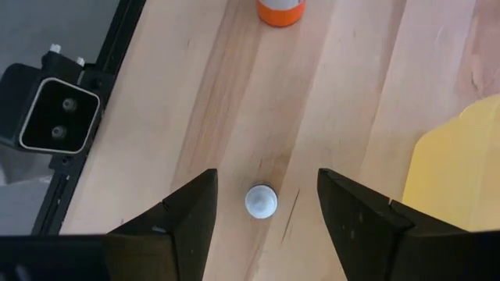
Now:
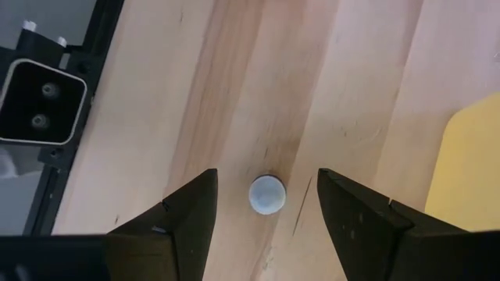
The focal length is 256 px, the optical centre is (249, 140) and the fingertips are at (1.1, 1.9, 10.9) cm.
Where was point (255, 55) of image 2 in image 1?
[252, 80]
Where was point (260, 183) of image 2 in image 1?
[255, 191]
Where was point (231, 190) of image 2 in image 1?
[229, 197]
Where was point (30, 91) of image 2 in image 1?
[52, 106]
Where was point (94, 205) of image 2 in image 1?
[101, 210]
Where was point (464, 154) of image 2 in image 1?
[428, 170]
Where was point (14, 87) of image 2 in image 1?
[40, 102]
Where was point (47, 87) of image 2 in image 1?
[66, 101]
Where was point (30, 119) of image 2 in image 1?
[51, 130]
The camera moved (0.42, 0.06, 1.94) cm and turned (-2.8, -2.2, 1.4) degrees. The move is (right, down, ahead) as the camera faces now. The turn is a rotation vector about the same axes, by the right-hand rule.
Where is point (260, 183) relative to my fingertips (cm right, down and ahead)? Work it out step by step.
In image 1: (255, 191)
Lens distortion: small
Without the rotation = (255, 191) rotated by (2.8, 2.2, -1.4) degrees = (266, 178)
Disparity in x = 266 - 260 = 6 px, too small to triangulate
Estimated depth: about 12.2 cm
Right of the camera = (x - centre x) * depth / focal length = (260 - 249) * 12.2 / 256 = 0.5 cm
Down from the camera = (y - centre y) * depth / focal length = (183 - 140) * 12.2 / 256 = 2.0 cm
Offset = (right, down, depth) - fingertips = (0.5, 2.0, 12.2) - (1.1, 1.9, 10.9) = (-0.6, 0.1, 1.3) cm
Between the fingers? maybe
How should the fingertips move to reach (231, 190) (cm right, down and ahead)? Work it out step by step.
In image 1: (229, 197)
Lens distortion: small
Without the rotation = (229, 197) rotated by (2.8, 2.2, -1.4) degrees = (240, 184)
Disparity in x = 240 - 231 = 9 px, too small to triangulate
Estimated depth: about 15.4 cm
Right of the camera = (x - centre x) * depth / focal length = (231 - 249) * 15.4 / 256 = -1.1 cm
Down from the camera = (y - centre y) * depth / focal length = (190 - 140) * 15.4 / 256 = 3.0 cm
Offset = (right, down, depth) - fingertips = (-1.1, 3.0, 15.4) - (1.1, 1.9, 10.9) = (-2.2, 1.1, 4.5) cm
Between the fingers? no
